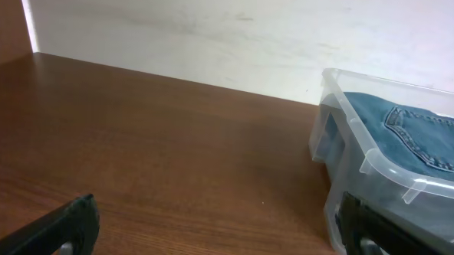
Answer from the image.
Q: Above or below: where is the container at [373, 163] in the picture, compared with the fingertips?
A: In the picture, the container at [373, 163] is above the fingertips.
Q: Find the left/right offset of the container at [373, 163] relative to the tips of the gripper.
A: Lining my fingers up with the container at [373, 163] takes a sideways move of 0.131 m to the right.
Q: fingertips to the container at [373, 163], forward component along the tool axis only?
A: To be level with the container at [373, 163], the gripper must still advance 0.102 m.
